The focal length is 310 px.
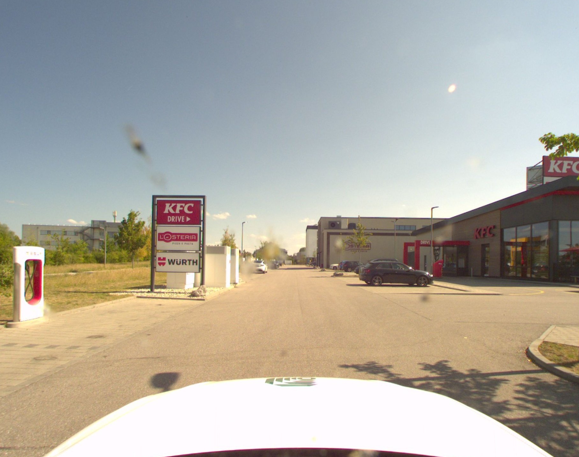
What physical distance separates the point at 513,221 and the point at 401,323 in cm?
2253

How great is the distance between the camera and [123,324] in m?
7.44

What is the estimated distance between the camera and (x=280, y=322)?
24.6 feet

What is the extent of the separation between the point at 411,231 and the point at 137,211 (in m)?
43.4

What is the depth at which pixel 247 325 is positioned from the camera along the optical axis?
23.7ft

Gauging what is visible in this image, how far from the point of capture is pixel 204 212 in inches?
547

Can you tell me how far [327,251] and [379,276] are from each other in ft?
121

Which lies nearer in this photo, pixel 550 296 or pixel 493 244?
pixel 550 296

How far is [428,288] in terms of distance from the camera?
52.2ft

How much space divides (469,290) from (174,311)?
1330 cm

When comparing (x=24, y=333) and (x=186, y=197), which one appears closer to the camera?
(x=24, y=333)

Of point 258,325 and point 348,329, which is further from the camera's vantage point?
point 258,325

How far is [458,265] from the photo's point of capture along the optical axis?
29.9 metres

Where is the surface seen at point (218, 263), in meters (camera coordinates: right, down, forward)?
(-3.89, 1.91, 16.72)

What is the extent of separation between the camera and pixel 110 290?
1394 cm

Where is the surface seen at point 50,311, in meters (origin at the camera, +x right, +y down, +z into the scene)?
(-6.72, 2.33, 8.45)

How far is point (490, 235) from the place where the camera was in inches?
1051

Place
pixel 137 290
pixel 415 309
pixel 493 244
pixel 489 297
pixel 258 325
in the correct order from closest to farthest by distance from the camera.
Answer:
pixel 258 325, pixel 415 309, pixel 489 297, pixel 137 290, pixel 493 244

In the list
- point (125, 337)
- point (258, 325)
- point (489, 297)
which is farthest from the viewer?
point (489, 297)

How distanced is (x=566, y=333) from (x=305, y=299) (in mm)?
7575

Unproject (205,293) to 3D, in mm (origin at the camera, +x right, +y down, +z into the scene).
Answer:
(-3583, 2749, 12988)

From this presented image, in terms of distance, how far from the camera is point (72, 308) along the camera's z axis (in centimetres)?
915

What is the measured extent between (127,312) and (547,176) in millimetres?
66059
